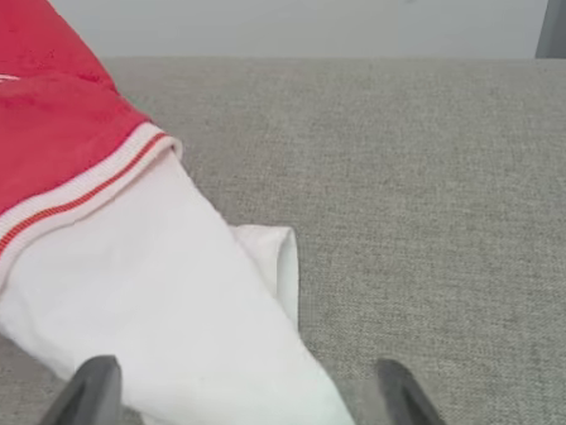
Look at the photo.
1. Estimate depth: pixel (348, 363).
approx. 18.2 centimeters
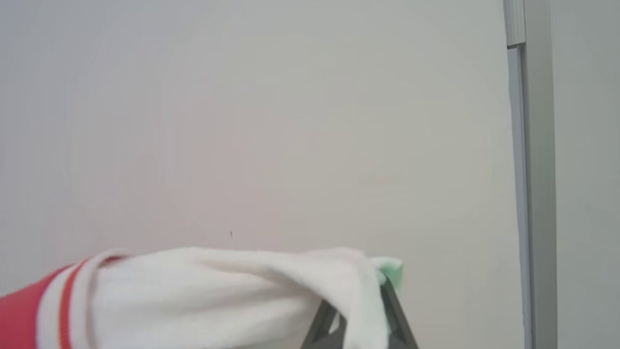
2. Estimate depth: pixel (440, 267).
approx. 31.7 centimeters
